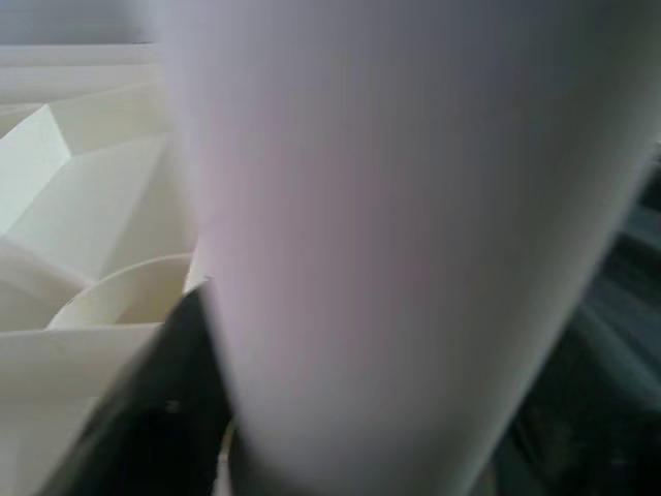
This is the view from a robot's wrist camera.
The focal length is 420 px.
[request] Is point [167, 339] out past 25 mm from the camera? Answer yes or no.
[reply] yes
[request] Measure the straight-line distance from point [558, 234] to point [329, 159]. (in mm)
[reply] roughly 37 mm
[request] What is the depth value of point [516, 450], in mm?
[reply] roughly 64 mm
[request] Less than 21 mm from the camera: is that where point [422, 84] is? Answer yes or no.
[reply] no
